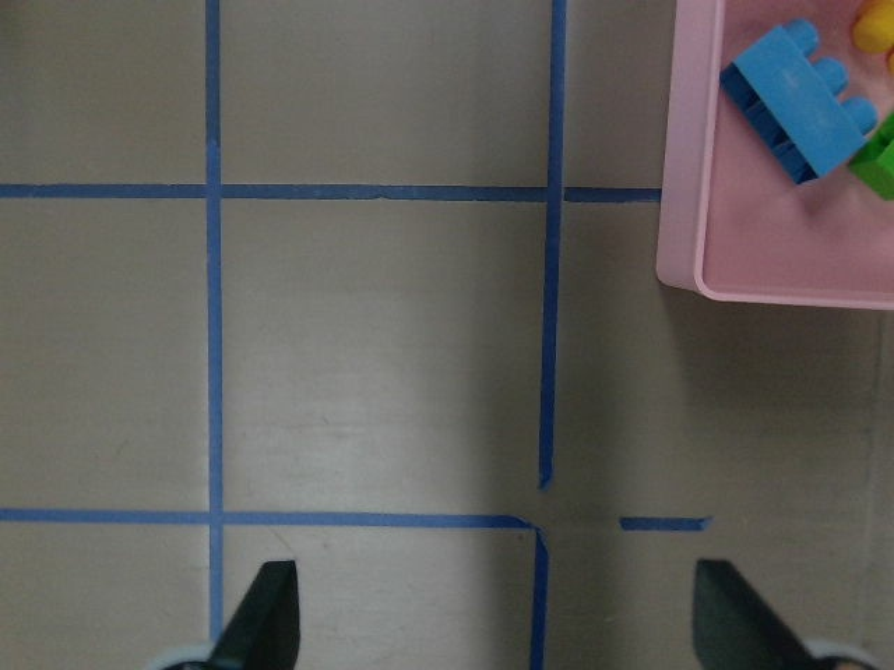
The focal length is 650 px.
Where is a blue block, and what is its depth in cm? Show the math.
Pixel: (784, 91)
Opposite edges: (757, 42), (846, 160)
Size in pixels = √((846 − 757)² + (160 − 42)²) = 148 px
Actual size ≈ 9.5 cm
Distance = focal length × actual size / size in pixels = 650 × 9.5 / 148 = 41.7 cm
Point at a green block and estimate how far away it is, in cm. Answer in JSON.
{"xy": [873, 161], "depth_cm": 42.7}
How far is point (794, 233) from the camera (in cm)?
45.5
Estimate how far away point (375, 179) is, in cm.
45.7
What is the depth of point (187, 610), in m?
0.481
